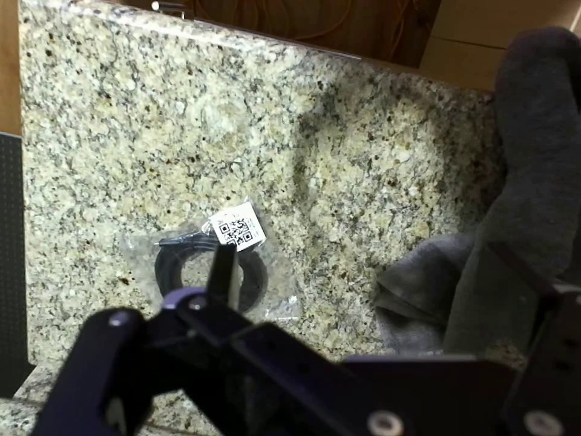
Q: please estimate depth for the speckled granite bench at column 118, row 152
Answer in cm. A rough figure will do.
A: Estimated at 50 centimetres.
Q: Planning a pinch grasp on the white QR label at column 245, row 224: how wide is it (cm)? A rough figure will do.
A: I'd estimate 5 centimetres.
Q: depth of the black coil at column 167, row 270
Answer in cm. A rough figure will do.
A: Maybe 54 centimetres.
